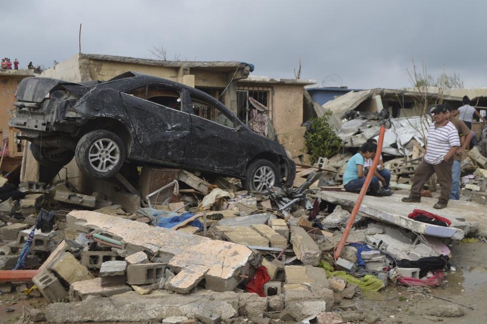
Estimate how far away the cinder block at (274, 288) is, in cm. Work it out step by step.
Edges: (263, 288), (281, 288)
Real span ≈ 18.3 cm
Span in the image = 281 - 263 = 18 px
Focal length ≈ 470 px
Depth = focal length * real span / span in the image = 470 * 18.3 / 18 = 477.8 cm
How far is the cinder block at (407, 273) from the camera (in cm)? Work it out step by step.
Edges: (396, 272), (419, 273)
Real span ≈ 27.3 cm
Span in the image = sqrt((419 - 396)^2 + (273 - 272)^2) = 23 px
Depth = focal length * real span / span in the image = 470 * 27.3 / 23 = 557.9 cm
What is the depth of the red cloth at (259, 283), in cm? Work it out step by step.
Edges: (264, 265), (253, 293)
Real span ≈ 31.1 cm
Span in the image = sqrt((264 - 253)^2 + (293 - 265)^2) = 30 px
Depth = focal length * real span / span in the image = 470 * 31.1 / 30 = 487.2 cm
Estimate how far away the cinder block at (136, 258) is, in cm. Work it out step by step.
Edges: (125, 261), (147, 255)
Real span ≈ 23.3 cm
Span in the image = sqrt((147 - 125)^2 + (261 - 255)^2) = 23 px
Depth = focal length * real span / span in the image = 470 * 23.3 / 23 = 476.1 cm
